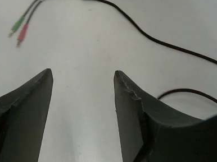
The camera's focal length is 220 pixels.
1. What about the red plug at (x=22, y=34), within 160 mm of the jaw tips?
nope
